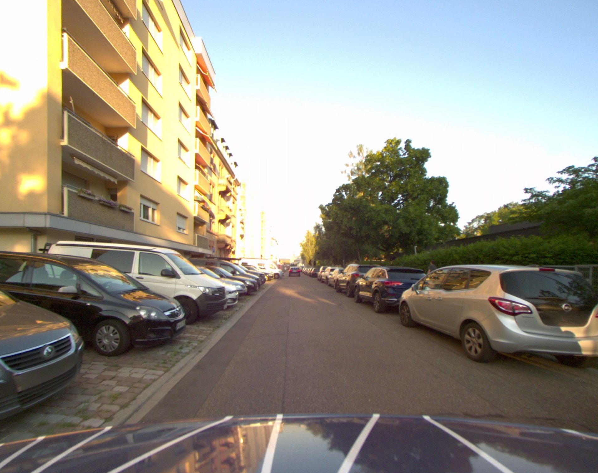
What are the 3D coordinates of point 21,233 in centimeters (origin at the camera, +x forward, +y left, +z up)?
(943, 977, 12)

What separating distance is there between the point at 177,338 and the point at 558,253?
1203cm

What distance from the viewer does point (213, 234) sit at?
30.6 meters

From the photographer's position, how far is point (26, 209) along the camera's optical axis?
9.41m

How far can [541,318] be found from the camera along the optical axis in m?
4.13

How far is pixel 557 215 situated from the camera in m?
12.8

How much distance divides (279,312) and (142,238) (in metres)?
9.23

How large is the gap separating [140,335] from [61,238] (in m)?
8.71

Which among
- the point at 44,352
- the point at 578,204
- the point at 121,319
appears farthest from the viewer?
the point at 578,204

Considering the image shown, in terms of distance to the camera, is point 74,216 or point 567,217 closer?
point 74,216

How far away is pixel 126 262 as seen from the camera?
708 cm

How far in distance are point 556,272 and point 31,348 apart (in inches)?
548

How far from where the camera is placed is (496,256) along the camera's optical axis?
11.8 metres

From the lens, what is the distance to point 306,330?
7.16 metres

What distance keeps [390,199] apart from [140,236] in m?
21.9

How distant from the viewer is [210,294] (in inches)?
286

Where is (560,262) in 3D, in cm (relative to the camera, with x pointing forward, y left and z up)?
(1029, -879, -93)

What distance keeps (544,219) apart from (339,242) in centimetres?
2573

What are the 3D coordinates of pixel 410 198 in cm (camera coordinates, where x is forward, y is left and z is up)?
(2522, -917, 304)

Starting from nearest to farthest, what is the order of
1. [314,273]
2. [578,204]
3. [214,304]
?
[214,304] → [578,204] → [314,273]

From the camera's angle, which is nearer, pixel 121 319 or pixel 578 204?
pixel 121 319

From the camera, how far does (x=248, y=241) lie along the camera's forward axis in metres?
45.5
